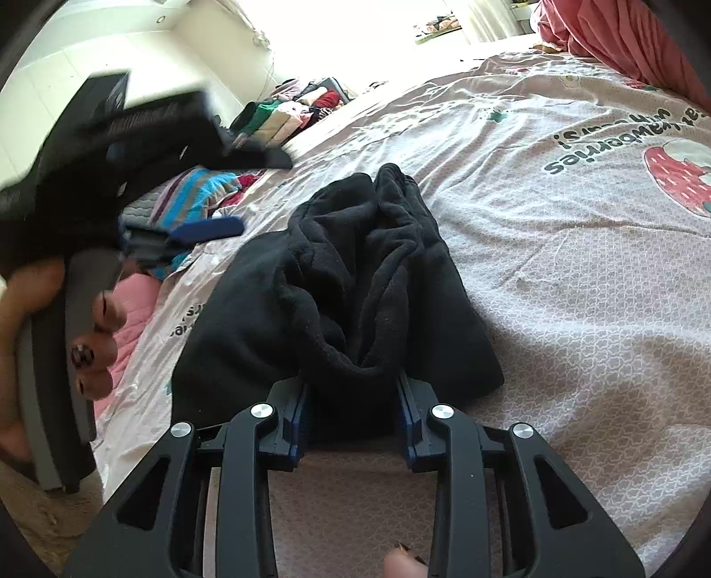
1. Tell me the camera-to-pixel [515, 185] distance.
173 mm
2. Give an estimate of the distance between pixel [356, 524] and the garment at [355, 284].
114 mm
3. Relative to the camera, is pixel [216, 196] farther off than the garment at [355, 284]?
yes
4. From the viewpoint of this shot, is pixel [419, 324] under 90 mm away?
no
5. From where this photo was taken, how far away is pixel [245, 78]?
1994 mm
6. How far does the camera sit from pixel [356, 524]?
85 mm
